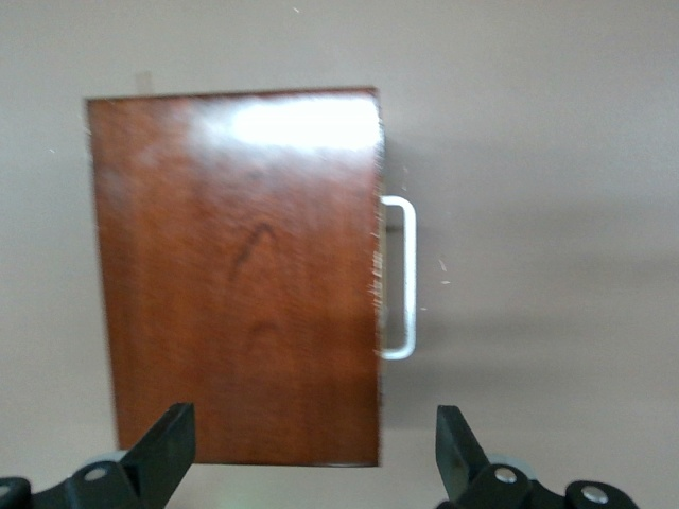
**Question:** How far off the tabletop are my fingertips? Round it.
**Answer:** 41 cm

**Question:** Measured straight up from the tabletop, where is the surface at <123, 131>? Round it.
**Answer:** 21 cm

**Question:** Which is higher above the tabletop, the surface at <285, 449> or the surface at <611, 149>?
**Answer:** the surface at <285, 449>

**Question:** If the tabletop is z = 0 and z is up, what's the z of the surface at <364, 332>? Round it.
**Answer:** 21 cm

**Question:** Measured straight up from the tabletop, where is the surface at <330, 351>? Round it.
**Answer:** 21 cm

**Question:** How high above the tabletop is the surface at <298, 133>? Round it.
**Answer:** 21 cm

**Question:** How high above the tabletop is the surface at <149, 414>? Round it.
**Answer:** 21 cm

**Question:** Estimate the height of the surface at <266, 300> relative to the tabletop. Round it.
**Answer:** 21 cm

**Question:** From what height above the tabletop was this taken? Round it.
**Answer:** 57 cm

